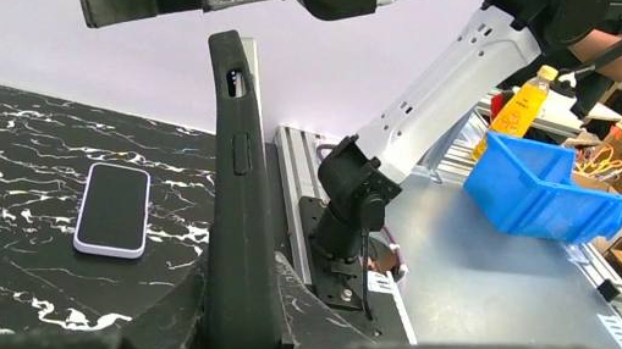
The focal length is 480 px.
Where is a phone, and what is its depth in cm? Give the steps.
Position in the image: (115, 200)
Endpoints: (81, 206), (147, 215)
Size in the image = sqrt((147 - 81)^2 + (215 - 206)^2) = 67 px
Physical size ≈ 7.5 cm
Distance from the camera = focal length * physical size / size in the image = 480 * 7.5 / 67 = 53.7 cm
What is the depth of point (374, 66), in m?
0.814
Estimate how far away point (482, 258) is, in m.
0.725
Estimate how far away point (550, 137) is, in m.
1.334
